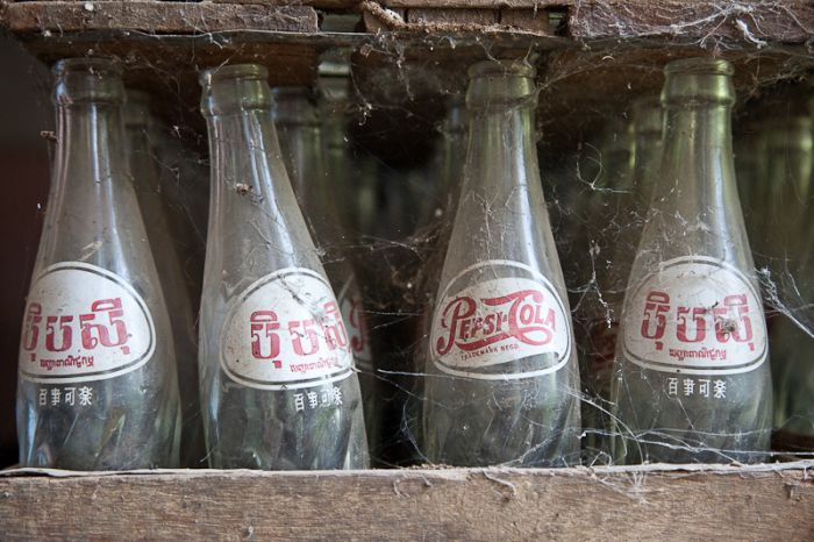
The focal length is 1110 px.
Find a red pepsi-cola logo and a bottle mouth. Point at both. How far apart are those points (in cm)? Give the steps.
Red pepsi-cola logo: at (497, 321), depth ~ 44.6 cm
Bottle mouth: at (234, 90), depth ~ 46.2 cm
Difference across the image ~ 14.4 cm
Depth difference = 46.2 - 44.6 = 1.6 cm
Total distance = sqrt(difference across the image**2 + depth difference**2) = sqrt(14.4**2 + 1.6**2) = 14.5 cm
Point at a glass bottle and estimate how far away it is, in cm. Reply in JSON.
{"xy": [94, 299], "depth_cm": 44.5}
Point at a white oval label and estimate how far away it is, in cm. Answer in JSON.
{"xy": [695, 319], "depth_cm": 44.8}
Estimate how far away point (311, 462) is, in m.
0.441
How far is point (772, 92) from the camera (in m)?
0.526
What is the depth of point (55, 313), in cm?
44.3
